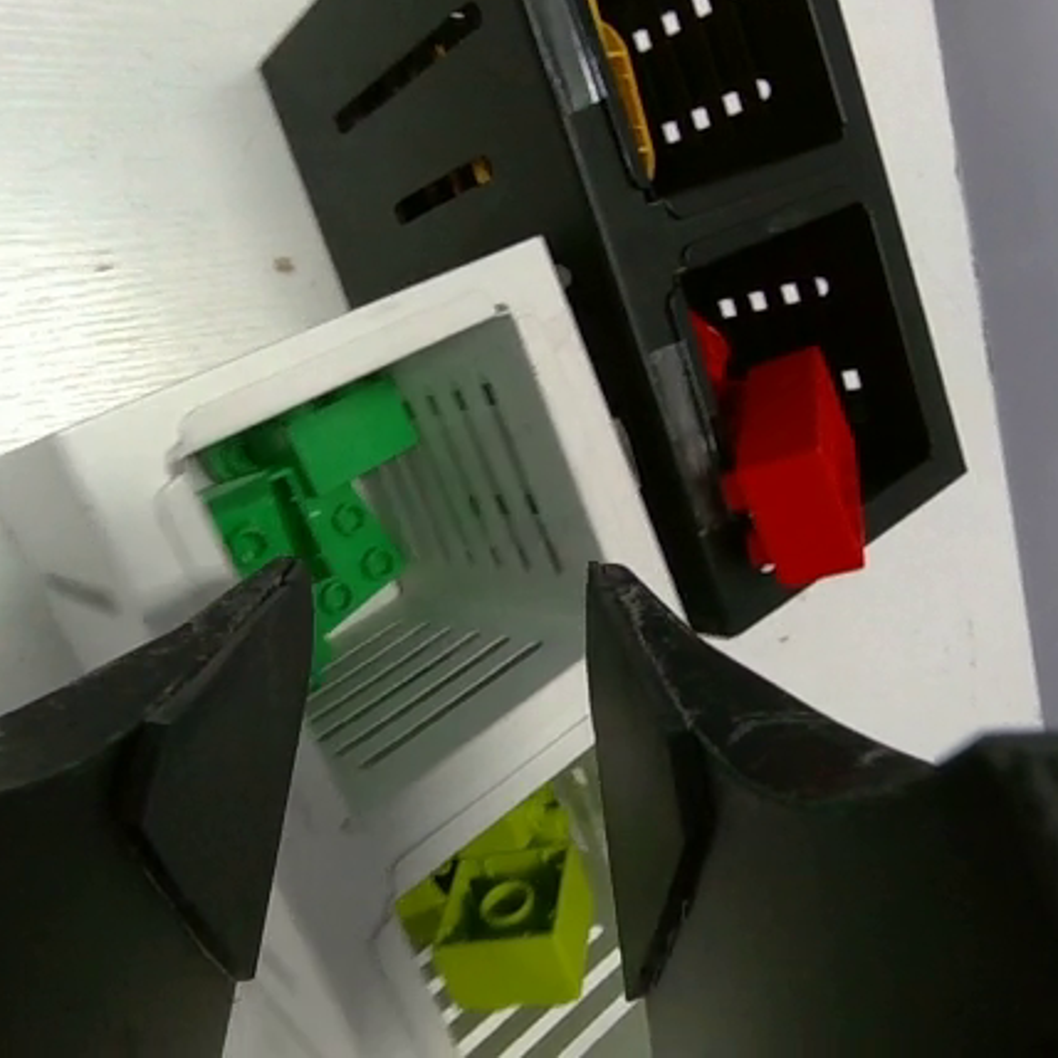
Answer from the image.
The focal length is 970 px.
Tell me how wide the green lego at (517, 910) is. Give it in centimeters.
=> 3.7 centimeters
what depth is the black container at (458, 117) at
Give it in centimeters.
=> 23.6 centimeters
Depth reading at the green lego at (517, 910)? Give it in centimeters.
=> 23.2 centimeters
